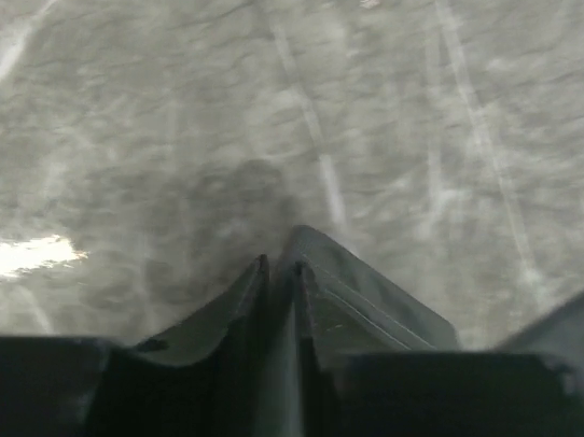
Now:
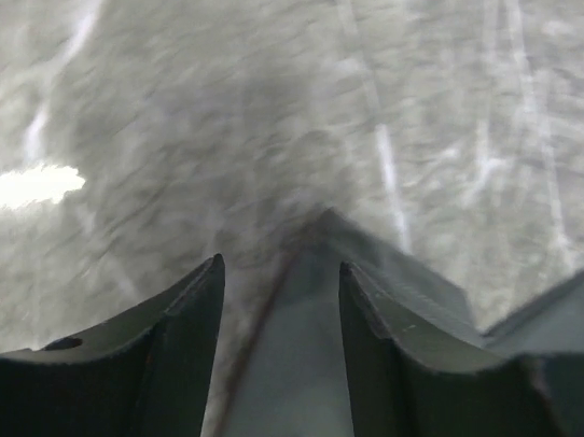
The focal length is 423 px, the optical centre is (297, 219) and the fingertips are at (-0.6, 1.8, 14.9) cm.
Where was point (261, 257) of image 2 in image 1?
[197, 291]
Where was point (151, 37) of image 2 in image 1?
[80, 67]
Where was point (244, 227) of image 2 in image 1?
[177, 258]
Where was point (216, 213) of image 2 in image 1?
[145, 243]
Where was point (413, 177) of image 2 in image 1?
[362, 207]
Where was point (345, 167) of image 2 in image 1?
[287, 197]
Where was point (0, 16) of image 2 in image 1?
out of view
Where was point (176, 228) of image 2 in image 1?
[101, 259]
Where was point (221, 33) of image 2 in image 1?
[153, 65]
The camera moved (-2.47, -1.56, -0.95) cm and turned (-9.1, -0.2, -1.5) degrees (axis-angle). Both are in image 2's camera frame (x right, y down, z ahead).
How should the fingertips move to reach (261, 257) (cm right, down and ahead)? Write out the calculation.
Same point in image 1: (197, 291)
Lens distortion: small
Without the rotation = (197, 291) rotated by (9.1, 0.2, 1.5) degrees = (199, 221)
Parallax in x = 199 - 261 = -62 px
Pixels from centre = 199 - 297 = -98 px
Depth = (focal length * move right - pixels from centre * move ahead) / parallax = (423 * (-2.47) - (-98) * (-0.95)) / (-62) = (-1044.81 - 93.1) / (-62) = -1137.91 / (-62) = 18.4 cm
Right of the camera = (x - centre x) * depth / focal length = (261 - 297) * 18.4 / 423 = -1.6 cm
Down from the camera = (y - centre y) * depth / focal length = (257 - 219) * 18.4 / 423 = 1.7 cm
Offset = (right, down, depth) - fingertips = (-1.6, 1.7, 18.4) - (-0.6, 1.8, 14.9) = (-1.0, -0.1, 3.5) cm
Is that point where the fingertips would close? no
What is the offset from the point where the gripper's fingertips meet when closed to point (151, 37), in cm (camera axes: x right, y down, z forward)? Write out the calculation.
Same point in image 1: (80, 67)
Lens distortion: small
Without the rotation = (80, 67) rotated by (9.1, 0.2, 1.5) degrees = (71, -20)
Parallax in x = 71 - 151 = -80 px
Pixels from centre = 71 - 297 = -226 px
Depth = (focal length * move right - pixels from centre * move ahead) / parallax = (423 * (-2.47) - (-226) * (-0.95)) / (-80) = (-1044.81 - 214.7) / (-80) = -1259.51 / (-80) = 15.7 cm
Right of the camera = (x - centre x) * depth / focal length = (151 - 297) * 15.7 / 423 = -5.4 cm
Down from the camera = (y - centre y) * depth / focal length = (37 - 219) * 15.7 / 423 = -6.8 cm
Offset = (right, down, depth) - fingertips = (-5.4, -6.8, 15.7) - (-0.6, 1.8, 14.9) = (-4.8, -8.6, 0.8) cm
Is that point where the fingertips would close? no
